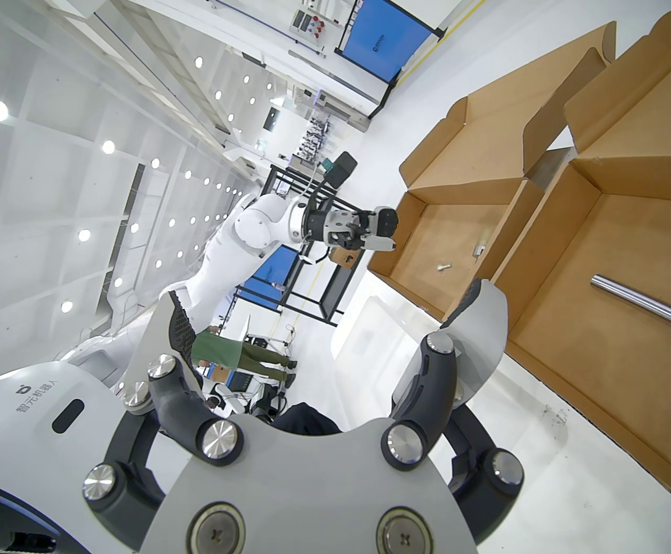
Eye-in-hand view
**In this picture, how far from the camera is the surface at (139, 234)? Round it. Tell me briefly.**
Maybe 446 centimetres.

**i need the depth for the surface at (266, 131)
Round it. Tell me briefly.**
Approximately 539 centimetres.

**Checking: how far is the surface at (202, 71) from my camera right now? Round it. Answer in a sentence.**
The depth is 427 centimetres.

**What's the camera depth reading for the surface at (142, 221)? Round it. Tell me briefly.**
About 441 centimetres.

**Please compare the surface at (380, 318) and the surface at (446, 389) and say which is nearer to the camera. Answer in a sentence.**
The surface at (446, 389) is in front.

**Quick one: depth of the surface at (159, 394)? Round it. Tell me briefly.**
7 centimetres from the camera.

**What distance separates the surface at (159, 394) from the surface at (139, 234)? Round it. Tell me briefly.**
Close to 546 centimetres.

